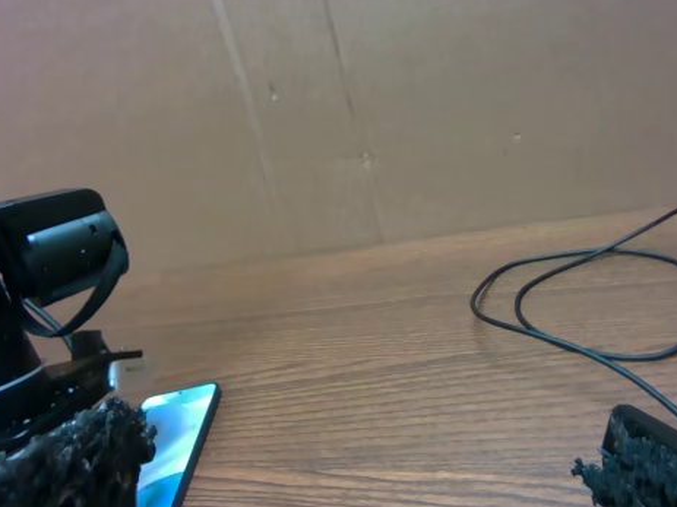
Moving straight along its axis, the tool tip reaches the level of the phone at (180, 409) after 10 in.
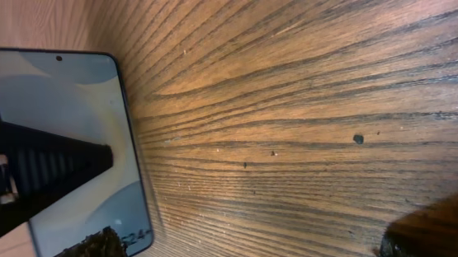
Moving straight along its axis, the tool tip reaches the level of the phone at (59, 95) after 4 in.
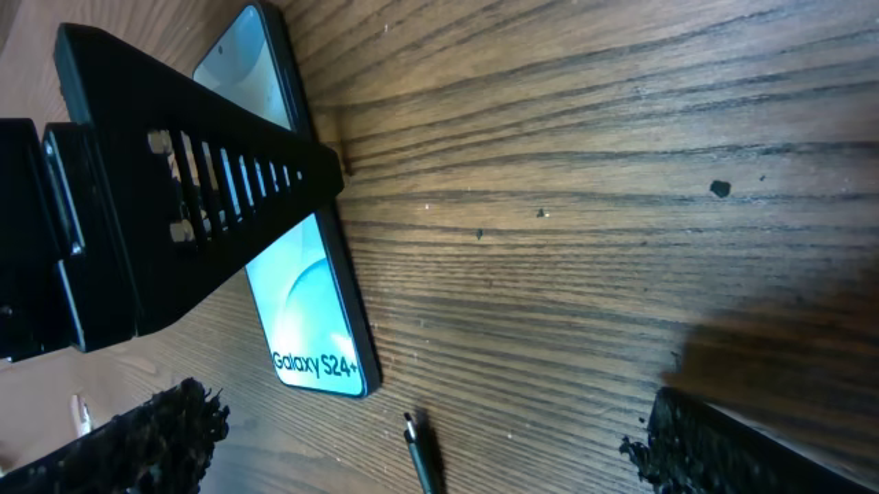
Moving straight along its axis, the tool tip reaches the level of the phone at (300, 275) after 4 in.
